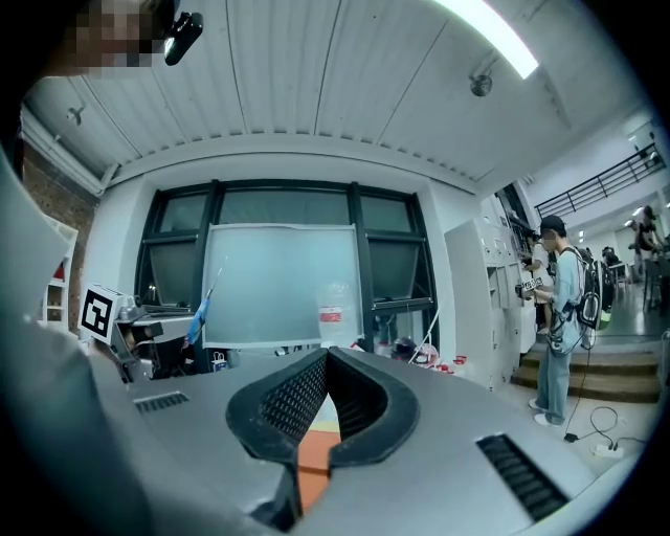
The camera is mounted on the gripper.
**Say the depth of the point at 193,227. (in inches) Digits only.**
56.3

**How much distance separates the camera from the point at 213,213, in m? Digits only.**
1.444

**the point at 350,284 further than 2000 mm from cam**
no

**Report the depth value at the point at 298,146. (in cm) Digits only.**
136.4

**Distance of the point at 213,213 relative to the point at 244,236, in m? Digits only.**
0.500

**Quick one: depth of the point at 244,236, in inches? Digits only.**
58.3

